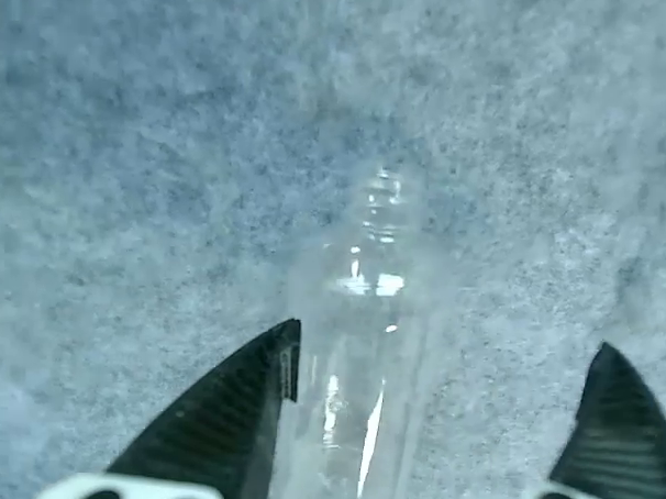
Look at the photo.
> Estimate the camera's range to pixel x=11, y=294. Measure in centimeters.
16.0
> Please give distance of pixel x=625, y=71 from pixel x=11, y=294. Measure in centimeters.
18.9
> Need depth of pixel x=579, y=228 from the camera. Measure in centimeters.
14.2
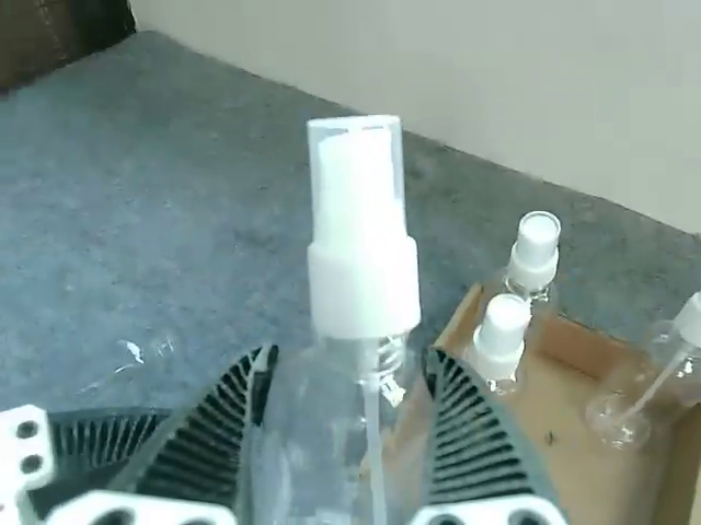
> Estimate the camera's range to pixel x=417, y=28. Measure in centimeters.
42.6
> Please give distance of pixel x=470, y=251 from pixel x=284, y=398. Measure in centimeters.
31.3
> Need depth of pixel x=651, y=225 from the camera. Measure in centimeters.
41.6
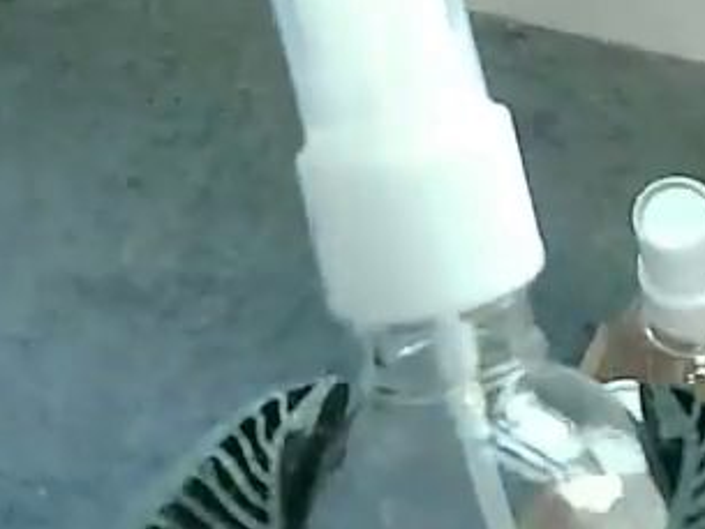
> Estimate the camera's range to pixel x=49, y=151. Measure in centimeters.
46.8
> Please give distance of pixel x=394, y=440 from pixel x=419, y=306. Measure in centimeters.
1.5
> Need depth of pixel x=449, y=160 from the camera. Measure in centimeters.
9.5
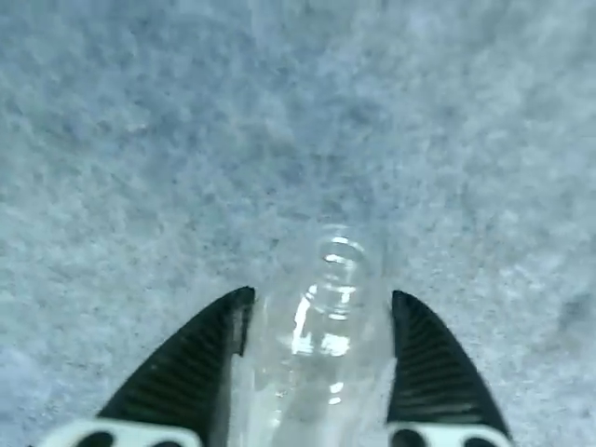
> Estimate the camera's range to pixel x=515, y=394. Measure in centimeters.
14.9
> Please give distance of pixel x=52, y=336 from pixel x=162, y=15. Measure in centimeters.
13.3
> Need depth of pixel x=162, y=15 from the camera. Measure in centimeters.
9.7
